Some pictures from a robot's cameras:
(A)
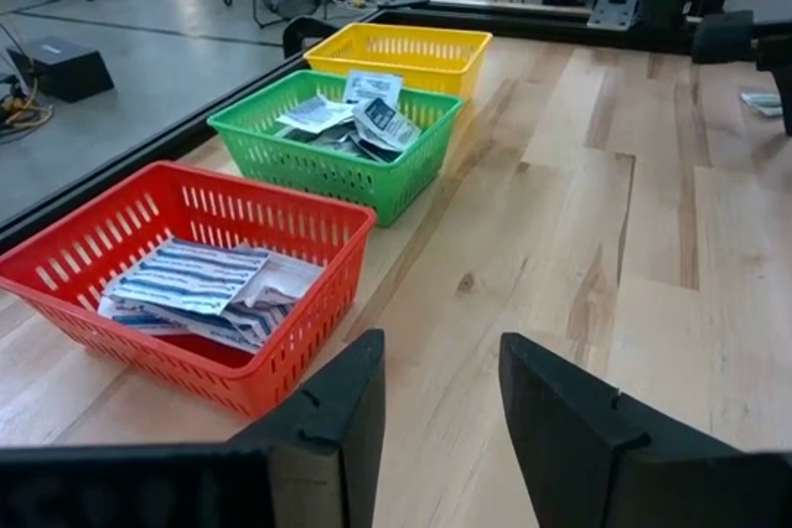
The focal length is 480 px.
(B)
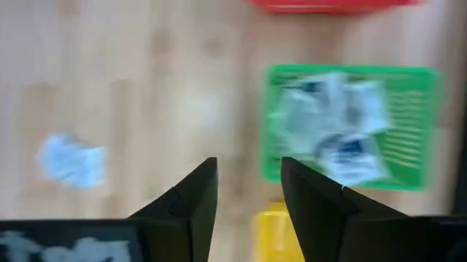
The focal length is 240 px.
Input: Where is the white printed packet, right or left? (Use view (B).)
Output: right
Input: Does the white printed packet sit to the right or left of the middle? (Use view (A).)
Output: left
